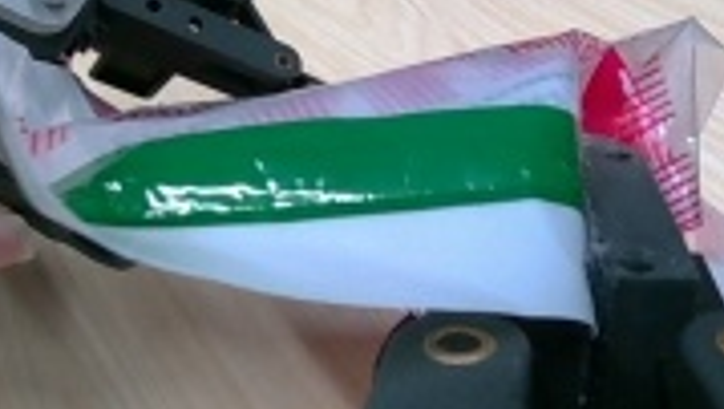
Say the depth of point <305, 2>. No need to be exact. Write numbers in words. Thirty-nine centimetres
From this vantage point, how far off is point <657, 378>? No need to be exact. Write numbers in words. Eight centimetres
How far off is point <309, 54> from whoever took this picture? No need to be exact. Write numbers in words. Thirty-six centimetres
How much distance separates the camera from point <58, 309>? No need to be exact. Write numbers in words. Twenty-eight centimetres
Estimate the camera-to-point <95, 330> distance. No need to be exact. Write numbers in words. Twenty-seven centimetres
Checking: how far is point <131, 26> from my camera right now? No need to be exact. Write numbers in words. Twenty-one centimetres
